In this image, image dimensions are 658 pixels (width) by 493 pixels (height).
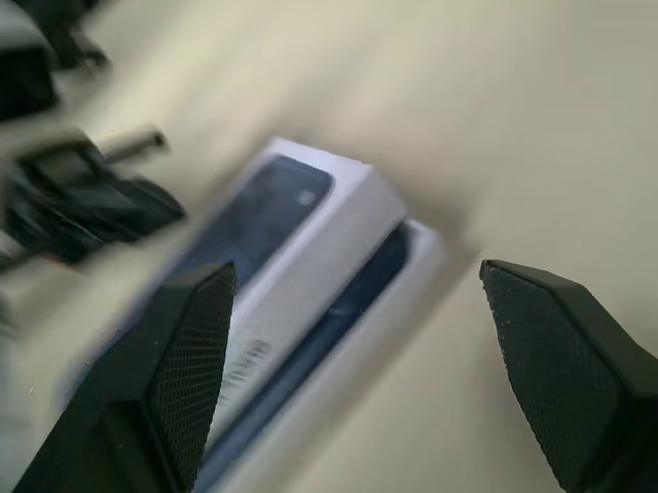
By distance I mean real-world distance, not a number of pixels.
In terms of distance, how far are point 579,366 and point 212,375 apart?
0.217 feet

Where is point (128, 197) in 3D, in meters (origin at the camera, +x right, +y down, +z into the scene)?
(-0.087, -0.021, 0.180)

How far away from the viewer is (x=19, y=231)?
19.8cm

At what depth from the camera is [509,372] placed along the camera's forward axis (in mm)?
87

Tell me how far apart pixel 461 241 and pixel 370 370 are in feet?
0.199

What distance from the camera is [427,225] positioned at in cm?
16.9

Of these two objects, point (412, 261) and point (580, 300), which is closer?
point (580, 300)

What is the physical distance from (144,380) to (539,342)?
2.69 inches

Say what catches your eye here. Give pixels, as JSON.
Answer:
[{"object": "phone", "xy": [367, 283]}]

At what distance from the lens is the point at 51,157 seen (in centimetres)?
20.1

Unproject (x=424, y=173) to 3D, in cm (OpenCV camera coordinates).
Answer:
(4.6, -3.3, 18.4)

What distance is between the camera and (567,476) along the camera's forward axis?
0.068 meters

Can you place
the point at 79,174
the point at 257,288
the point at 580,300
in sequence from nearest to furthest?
the point at 580,300 < the point at 257,288 < the point at 79,174

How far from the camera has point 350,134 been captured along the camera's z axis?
0.743 ft

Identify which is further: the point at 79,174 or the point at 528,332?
the point at 79,174

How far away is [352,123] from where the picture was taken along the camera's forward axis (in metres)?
0.230

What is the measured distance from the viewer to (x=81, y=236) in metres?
0.193
